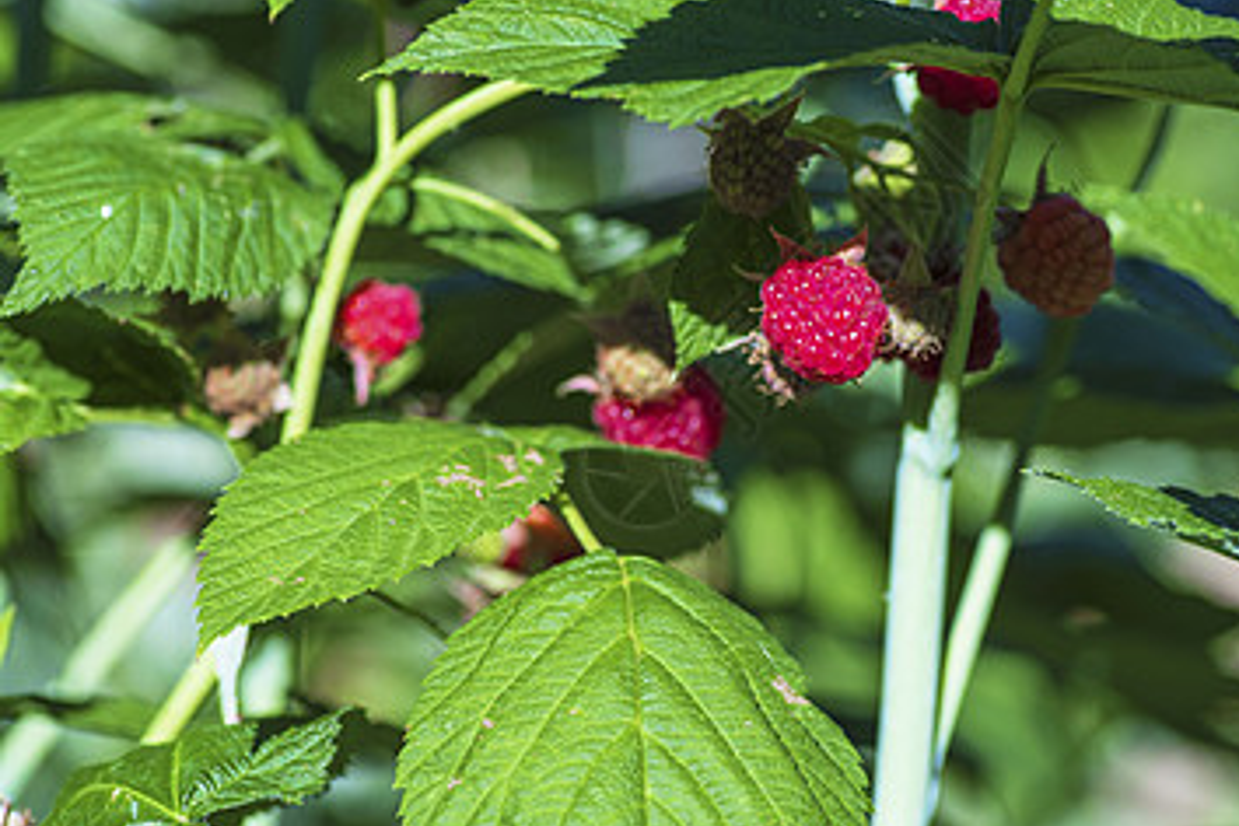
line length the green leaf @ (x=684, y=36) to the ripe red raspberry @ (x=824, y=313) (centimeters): 5
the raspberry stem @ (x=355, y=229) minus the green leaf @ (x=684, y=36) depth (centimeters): 8
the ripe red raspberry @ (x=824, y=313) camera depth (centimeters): 38
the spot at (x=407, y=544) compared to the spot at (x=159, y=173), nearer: spot at (x=407, y=544)
